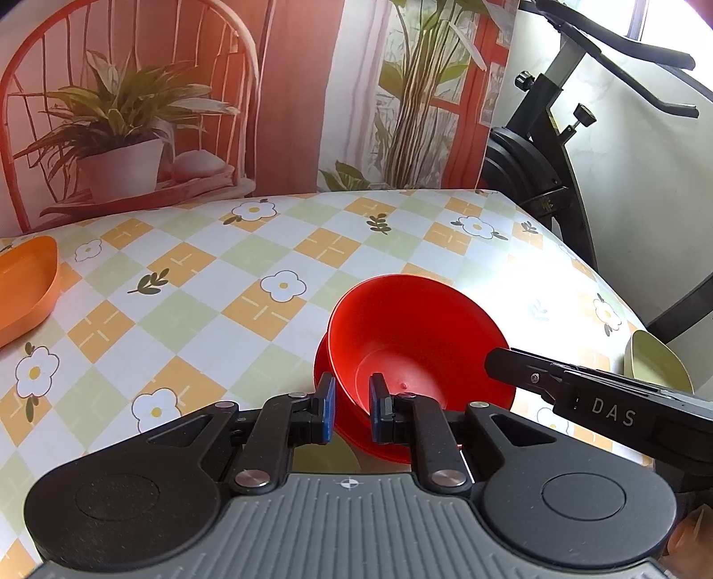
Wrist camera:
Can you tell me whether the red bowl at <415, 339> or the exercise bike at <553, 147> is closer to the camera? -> the red bowl
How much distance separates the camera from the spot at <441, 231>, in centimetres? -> 42 cm
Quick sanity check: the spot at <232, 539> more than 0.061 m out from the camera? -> no
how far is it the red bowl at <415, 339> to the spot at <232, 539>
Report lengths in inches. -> 7 in
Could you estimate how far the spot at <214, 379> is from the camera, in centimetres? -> 23 cm
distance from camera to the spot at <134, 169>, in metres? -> 0.39 m
